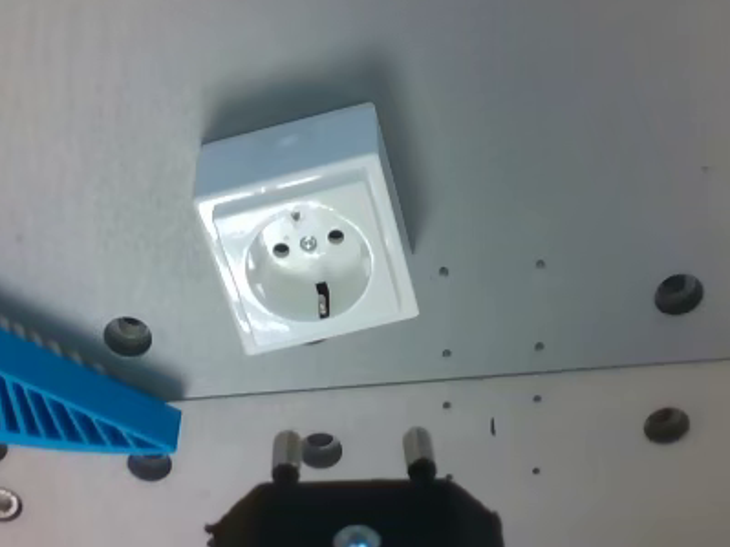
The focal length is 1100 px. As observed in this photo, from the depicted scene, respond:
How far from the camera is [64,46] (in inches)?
14.57

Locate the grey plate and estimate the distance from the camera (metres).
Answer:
[566, 64], 0.379 metres

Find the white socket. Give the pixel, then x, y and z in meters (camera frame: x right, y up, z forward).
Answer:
(302, 229), at (-0.021, 0.015, 0.364)

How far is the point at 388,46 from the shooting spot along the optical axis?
37.3 cm

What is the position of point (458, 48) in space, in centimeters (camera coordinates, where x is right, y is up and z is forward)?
(3.1, 7.6, 37.5)

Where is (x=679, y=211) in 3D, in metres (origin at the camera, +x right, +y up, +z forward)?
(0.115, 0.023, 0.408)

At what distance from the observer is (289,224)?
361mm

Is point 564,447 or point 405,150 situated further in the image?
point 564,447

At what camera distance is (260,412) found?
44.3 centimetres

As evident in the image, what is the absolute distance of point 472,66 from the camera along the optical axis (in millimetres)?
378

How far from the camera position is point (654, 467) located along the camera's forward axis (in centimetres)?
46.3

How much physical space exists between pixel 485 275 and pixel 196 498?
0.157 m

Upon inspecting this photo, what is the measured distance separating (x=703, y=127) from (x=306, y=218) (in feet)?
0.476

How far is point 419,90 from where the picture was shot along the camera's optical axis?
0.381 meters

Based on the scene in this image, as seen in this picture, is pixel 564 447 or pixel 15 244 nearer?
pixel 15 244

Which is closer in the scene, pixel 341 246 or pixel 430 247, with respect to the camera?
pixel 341 246

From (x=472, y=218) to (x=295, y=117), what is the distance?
7.5 cm

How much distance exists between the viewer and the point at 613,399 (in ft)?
1.463

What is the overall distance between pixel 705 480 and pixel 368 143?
0.224 meters
